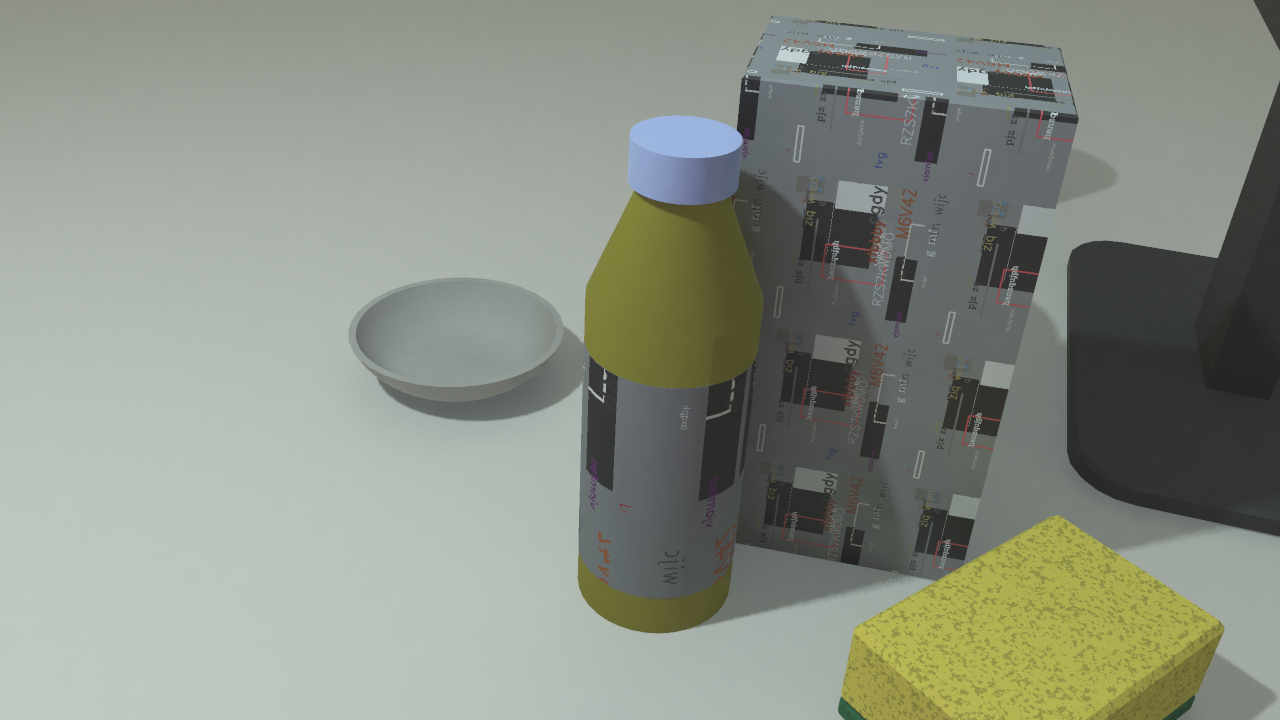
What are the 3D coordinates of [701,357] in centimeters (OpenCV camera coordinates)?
(1.7, -0.1, 32.0)

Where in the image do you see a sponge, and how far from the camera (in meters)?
[1033,640], 0.330 meters

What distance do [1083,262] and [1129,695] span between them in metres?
0.320

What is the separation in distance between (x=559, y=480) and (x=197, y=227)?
27.6cm

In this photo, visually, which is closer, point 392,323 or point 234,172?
point 392,323

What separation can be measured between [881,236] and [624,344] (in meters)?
0.083

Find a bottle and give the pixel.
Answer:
[668,384]

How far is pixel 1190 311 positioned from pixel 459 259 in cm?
35.0

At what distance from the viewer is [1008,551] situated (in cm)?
36.1

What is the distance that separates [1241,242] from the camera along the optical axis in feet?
1.593

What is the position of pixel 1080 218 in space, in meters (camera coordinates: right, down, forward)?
(0.247, -0.079, 0.659)

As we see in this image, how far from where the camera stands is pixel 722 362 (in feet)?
1.062

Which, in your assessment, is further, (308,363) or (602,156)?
(602,156)

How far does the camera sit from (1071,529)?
0.372 m

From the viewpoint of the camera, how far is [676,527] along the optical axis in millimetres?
351

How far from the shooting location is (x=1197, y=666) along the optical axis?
340 millimetres

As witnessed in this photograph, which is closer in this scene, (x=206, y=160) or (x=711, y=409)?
(x=711, y=409)

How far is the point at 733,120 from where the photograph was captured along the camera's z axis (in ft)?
2.500

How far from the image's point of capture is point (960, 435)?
1.209 ft
